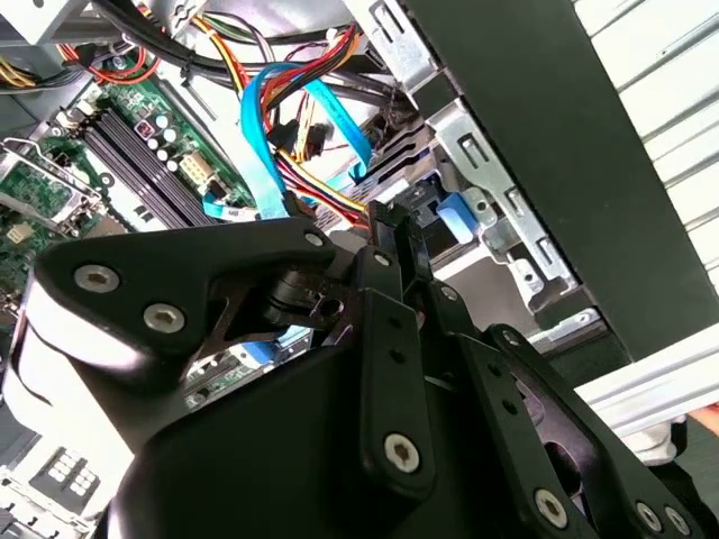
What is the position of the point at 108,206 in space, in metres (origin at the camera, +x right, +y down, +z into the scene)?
(-0.190, -0.047, 0.336)

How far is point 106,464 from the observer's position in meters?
0.067

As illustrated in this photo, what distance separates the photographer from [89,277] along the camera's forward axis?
0.070 m

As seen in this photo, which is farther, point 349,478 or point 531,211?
point 531,211

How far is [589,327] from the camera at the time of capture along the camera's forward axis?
169 mm

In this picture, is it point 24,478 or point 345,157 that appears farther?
point 24,478

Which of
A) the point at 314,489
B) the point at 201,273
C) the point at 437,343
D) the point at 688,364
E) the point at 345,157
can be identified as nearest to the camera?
the point at 314,489

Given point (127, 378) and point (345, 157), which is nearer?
point (127, 378)

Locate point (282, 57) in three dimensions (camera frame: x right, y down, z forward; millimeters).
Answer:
(-48, -133, 280)

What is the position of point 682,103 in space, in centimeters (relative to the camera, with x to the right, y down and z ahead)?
(20.8, -10.5, 28.2)

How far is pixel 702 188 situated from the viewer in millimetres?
307

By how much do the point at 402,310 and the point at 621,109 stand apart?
0.301 feet

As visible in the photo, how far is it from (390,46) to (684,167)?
0.274m

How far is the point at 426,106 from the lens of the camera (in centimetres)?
13.8

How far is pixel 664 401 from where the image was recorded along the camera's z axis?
0.394m

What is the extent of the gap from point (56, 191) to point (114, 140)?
73 mm

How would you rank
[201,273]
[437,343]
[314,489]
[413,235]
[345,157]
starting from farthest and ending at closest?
[345,157], [413,235], [437,343], [201,273], [314,489]

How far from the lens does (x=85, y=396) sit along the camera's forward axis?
0.067 metres

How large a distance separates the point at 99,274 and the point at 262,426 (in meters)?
0.036

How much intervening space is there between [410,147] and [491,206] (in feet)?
0.265

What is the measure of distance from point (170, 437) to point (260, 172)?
4.26 inches

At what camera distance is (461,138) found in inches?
5.56

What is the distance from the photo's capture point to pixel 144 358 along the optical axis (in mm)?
65
